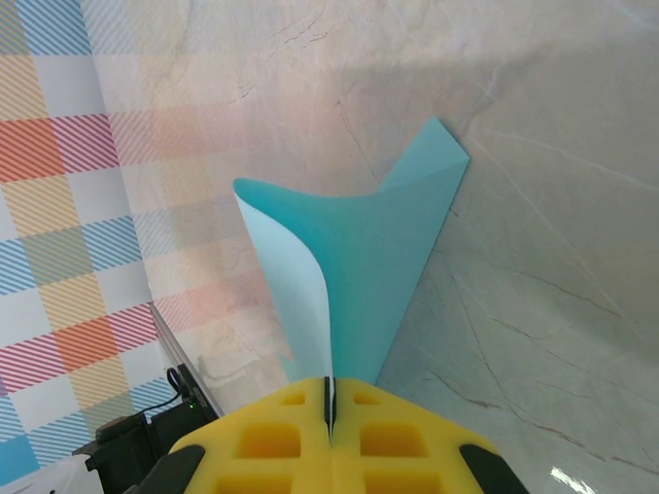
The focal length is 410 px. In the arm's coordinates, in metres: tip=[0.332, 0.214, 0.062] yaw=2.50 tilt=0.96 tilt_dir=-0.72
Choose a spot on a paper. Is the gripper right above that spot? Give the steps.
Paper: pixel (365, 246)
Spot straight below the gripper: (474, 325)
Error right in the image: about -0.025 m
Error up in the image: about 0.022 m
Image right, in the arm's axes = (cos(yaw), sin(yaw)) = (cos(2.50), sin(2.50)) = (-0.801, 0.598)
Image up, in the arm's axes = (-sin(yaw), cos(yaw)) = (-0.598, -0.801)
Move = error right * image right + error up * image up = -0.025 * (-0.801, 0.598) + 0.022 * (-0.598, -0.801) = (0.007, -0.033) m
Target = tip + move = (0.332, 0.214) + (0.007, -0.033) = (0.339, 0.181) m
Distance to move = sqrt(0.007^2 + (-0.033)^2) = 0.034 m
Lined up (within 0.02 m)? 0.034 >= 0.02, so no
